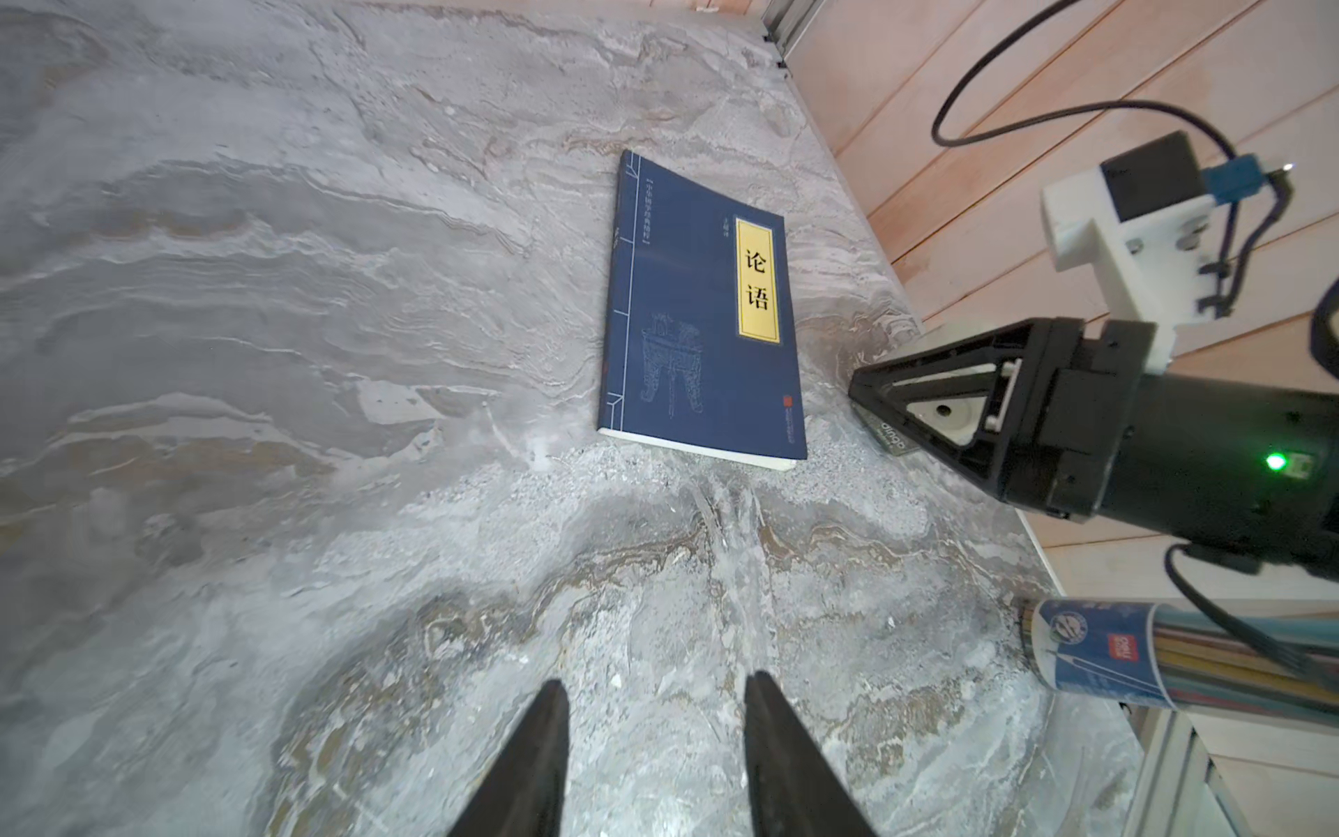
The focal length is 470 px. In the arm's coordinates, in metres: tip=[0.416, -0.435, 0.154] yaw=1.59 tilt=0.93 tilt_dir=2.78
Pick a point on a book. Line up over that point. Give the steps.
Book: at (697, 319)
Spot straight below the gripper: (523, 656)
Offset right in the picture ~ 0.084 m
Offset up in the picture ~ 0.176 m
Picture right, in the arm's axes = (cos(yaw), sin(yaw)) = (cos(1.59), sin(1.59)) = (-0.019, 1.000)
Picture up, in the arm's axes = (-sin(yaw), cos(yaw)) = (-1.000, -0.019)
Move = offset right * picture right + offset up * picture up = 0.084 * (-0.019, 1.000) + 0.176 * (-1.000, -0.019) = (-0.178, 0.081) m
Goal = tip + move = (0.416, -0.435) + (-0.178, 0.081) = (0.238, -0.354) m
Length of the move = sqrt((-0.178)**2 + 0.081**2) = 0.196 m
Already lined up (within 0.02 m)? 0.196 >= 0.02, so no
